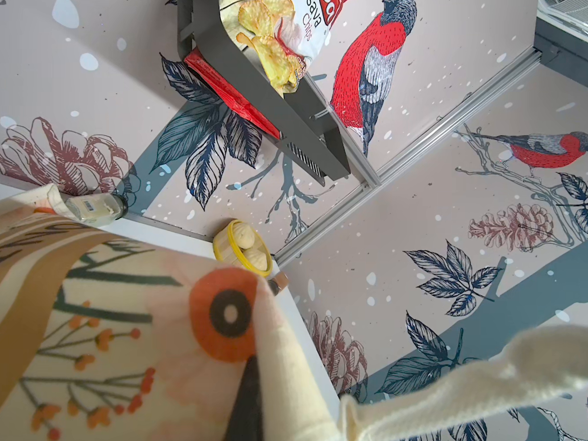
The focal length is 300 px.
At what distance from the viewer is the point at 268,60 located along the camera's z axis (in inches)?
13.67

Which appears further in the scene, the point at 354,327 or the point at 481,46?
the point at 354,327

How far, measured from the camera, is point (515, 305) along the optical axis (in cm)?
78.7

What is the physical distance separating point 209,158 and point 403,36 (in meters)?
0.481

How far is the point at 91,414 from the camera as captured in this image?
83mm

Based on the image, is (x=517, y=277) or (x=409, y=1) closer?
(x=409, y=1)

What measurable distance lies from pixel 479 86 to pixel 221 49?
0.889 meters

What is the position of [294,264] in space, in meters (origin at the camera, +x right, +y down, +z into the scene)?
(-0.005, 0.144, 1.108)

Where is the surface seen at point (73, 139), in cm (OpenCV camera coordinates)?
(-35.8, -12.3, 44.6)

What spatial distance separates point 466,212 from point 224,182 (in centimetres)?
66.0

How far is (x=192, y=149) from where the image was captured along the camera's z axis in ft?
1.927

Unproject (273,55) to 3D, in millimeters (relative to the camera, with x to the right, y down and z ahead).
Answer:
(-26, -193, 359)

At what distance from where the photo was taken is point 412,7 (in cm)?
59.6

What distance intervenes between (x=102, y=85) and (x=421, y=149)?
874mm

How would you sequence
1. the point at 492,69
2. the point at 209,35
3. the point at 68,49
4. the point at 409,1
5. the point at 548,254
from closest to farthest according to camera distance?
the point at 209,35, the point at 68,49, the point at 409,1, the point at 548,254, the point at 492,69

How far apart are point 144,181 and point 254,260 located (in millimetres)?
329

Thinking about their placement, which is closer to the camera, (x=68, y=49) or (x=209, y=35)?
(x=209, y=35)

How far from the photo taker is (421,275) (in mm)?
898

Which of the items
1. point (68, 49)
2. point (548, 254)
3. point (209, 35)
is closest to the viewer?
point (209, 35)

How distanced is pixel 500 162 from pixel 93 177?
0.988 metres

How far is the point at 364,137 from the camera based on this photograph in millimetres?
834

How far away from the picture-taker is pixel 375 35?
1.971 feet

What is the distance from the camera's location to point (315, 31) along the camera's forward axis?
0.411 meters
